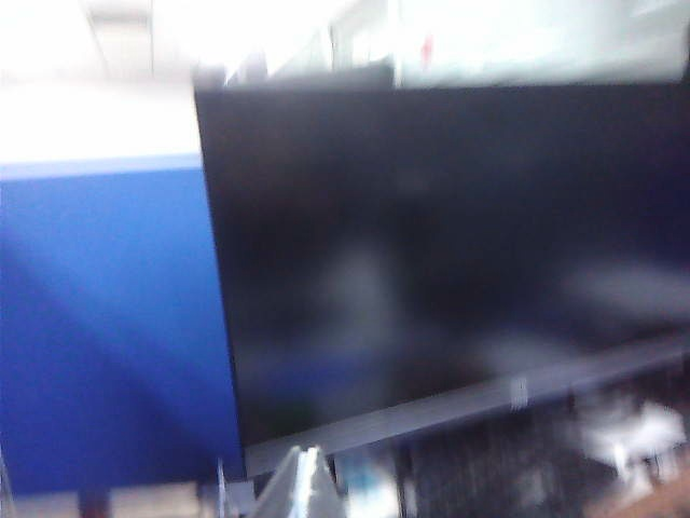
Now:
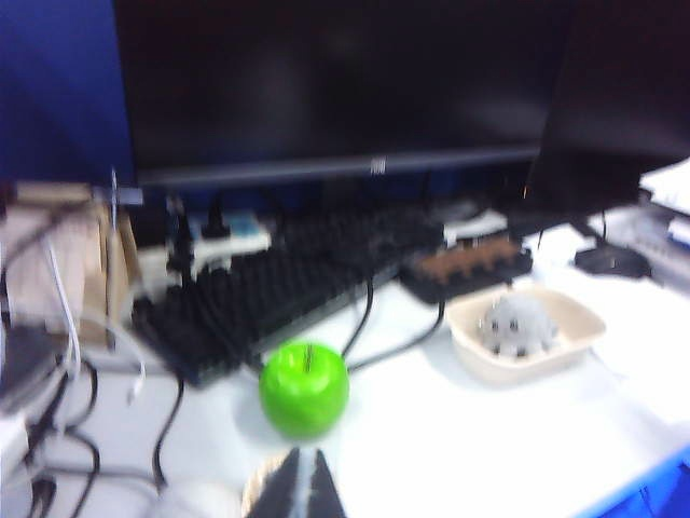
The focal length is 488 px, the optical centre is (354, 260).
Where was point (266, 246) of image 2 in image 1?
[396, 513]
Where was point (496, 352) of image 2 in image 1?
out of view
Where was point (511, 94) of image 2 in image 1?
[658, 280]
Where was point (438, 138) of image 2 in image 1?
[582, 345]
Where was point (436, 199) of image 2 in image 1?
[577, 399]
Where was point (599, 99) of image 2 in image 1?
out of view
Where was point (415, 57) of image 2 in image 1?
[542, 266]
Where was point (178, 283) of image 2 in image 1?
out of view
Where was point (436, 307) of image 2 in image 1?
out of view
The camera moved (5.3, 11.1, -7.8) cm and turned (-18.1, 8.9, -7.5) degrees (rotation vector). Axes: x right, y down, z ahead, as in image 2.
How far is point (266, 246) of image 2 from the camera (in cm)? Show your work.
Match in image 1: (396, 513)
Lens distortion: small
Without the rotation = (396, 513) rotated by (18.1, -8.9, 7.5) degrees = (299, 339)
Parallax in y = 339 - 246 = 93 px
Pixels from centre = 339 - 260 = 79 px
Depth = (focal length * move down - pixels from centre * move ahead) / parallax = (488 * 11.1 - 79 * (-7.8)) / 93 = (5416.8 - (-616.2)) / 93 = 6033 / 93 = 64.9 cm
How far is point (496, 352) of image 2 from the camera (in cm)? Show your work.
Match in image 1: out of view, so can't triangulate
Estimated depth: about 54.2 cm
